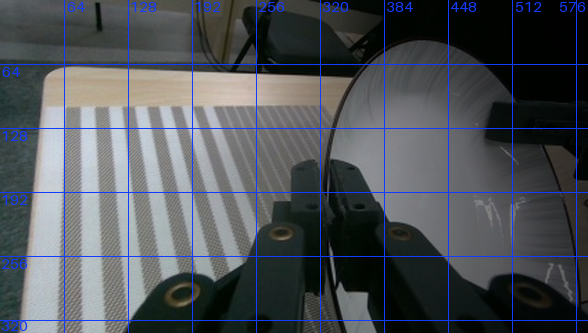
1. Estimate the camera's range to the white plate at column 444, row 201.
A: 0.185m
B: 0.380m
A
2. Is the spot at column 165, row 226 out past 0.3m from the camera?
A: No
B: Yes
A
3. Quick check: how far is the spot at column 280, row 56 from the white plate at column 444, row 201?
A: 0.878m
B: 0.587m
A
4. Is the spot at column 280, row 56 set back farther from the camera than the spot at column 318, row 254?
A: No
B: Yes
B
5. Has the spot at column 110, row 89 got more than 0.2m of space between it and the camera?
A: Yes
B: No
A
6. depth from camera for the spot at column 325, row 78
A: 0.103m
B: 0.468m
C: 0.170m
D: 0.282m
B
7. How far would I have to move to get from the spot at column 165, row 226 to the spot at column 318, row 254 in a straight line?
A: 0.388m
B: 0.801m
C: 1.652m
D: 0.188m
D
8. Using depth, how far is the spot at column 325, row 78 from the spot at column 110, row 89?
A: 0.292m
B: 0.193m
A
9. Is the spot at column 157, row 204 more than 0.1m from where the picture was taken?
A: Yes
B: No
A
